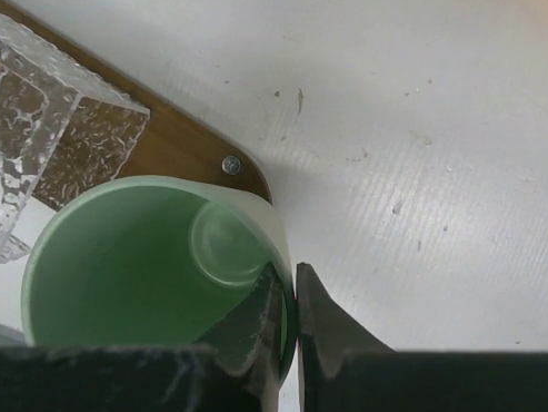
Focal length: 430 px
Where along the depth axis is the cup at (149, 275), counting from the camera?
7.7 in
How far from the camera would you say pixel (271, 42) is?
11.5 in
I want to know how far pixel (185, 203) is from the camera.
8.3 in
From pixel (504, 300), how far is the cup at (149, 275)?
9.3 in
distance from camera to pixel (119, 164)?
11.2 in
